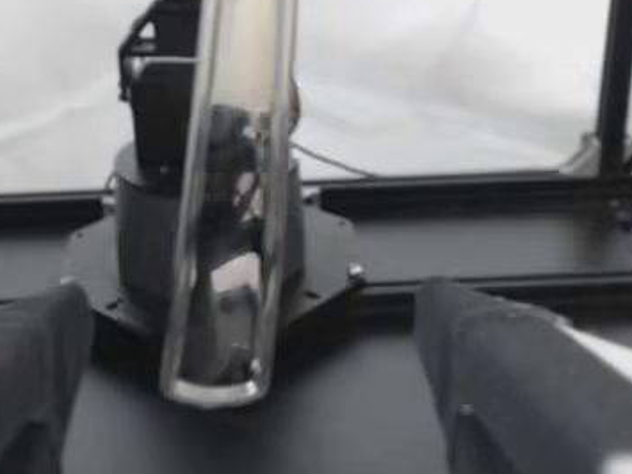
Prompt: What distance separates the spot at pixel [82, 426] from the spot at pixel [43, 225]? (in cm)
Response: Approximately 26.6 cm.

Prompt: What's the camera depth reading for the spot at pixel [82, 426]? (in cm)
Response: Somewhere near 62.8 cm.

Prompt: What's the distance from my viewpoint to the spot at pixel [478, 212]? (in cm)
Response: Around 86.2 cm.

